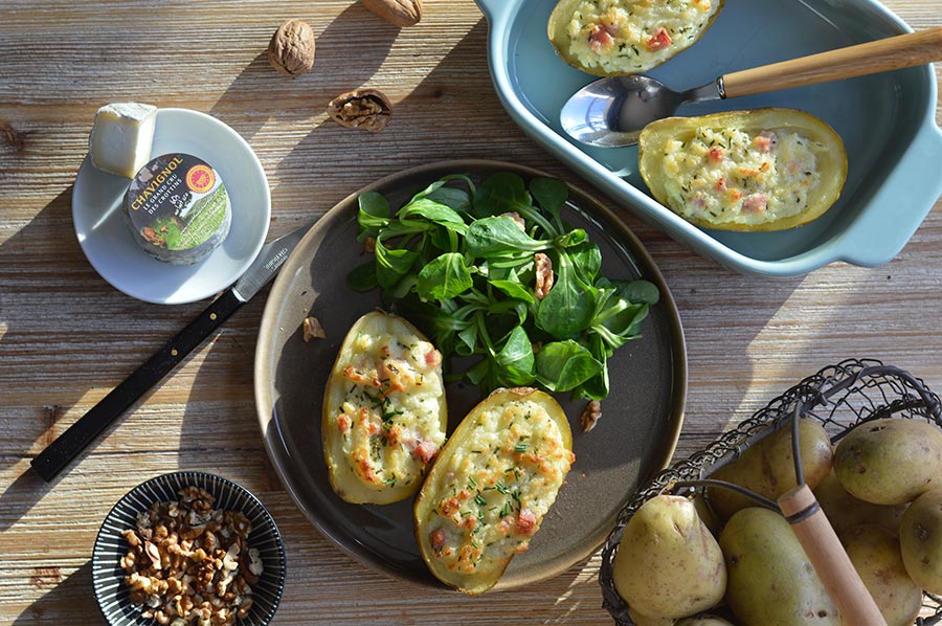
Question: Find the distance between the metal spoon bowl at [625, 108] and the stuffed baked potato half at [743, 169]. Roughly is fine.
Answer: The metal spoon bowl at [625, 108] and the stuffed baked potato half at [743, 169] are 3 in apart.

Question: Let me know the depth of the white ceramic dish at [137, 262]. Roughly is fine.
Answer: The image puts the white ceramic dish at [137, 262] at a depth of 31 in.

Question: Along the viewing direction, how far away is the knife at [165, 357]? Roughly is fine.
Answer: The camera depth at the knife at [165, 357] is 31 in.

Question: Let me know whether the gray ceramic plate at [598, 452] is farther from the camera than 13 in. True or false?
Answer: True.

